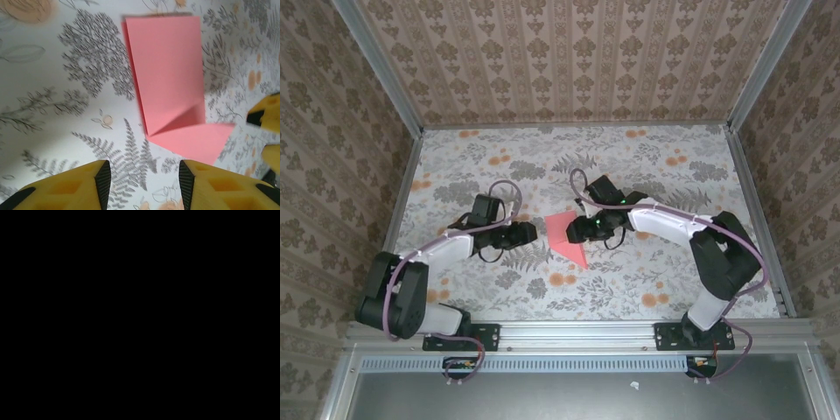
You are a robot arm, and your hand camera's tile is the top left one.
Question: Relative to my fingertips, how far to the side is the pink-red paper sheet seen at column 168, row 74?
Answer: About 2.5 centimetres to the right.

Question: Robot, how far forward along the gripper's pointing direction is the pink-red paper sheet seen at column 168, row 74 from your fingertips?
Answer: Around 10.1 centimetres forward.

